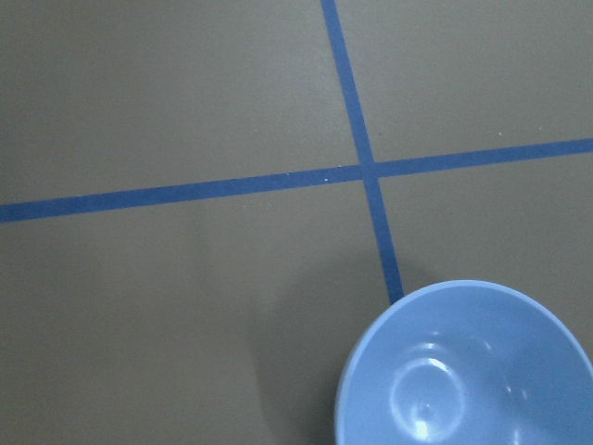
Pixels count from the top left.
Prompt: Let me know the depth of the point at (477, 211). [centimetres]
Response: Around 28.1 cm

Prompt: From the camera, how far is the point at (73, 44)? [centimetres]
Response: Around 25.9 cm

Prompt: Give me the range from the camera to the point at (460, 325). [centimetres]
Response: Around 23.0 cm

Prompt: I'm trying to tell which is farther from the camera, the point at (575, 92) or the point at (214, 356).
Response: The point at (575, 92)

Prompt: Could you work out the distance between the point at (73, 44) and the point at (575, 92)? [centimetres]
Response: Around 34.4 cm

Prompt: Give the depth of the point at (11, 74) relative to the camera. [centimetres]
Response: Around 24.9 cm

Prompt: Tell me the distance from the viewpoint to the point at (10, 397). [centimetres]
Response: Around 21.7 cm

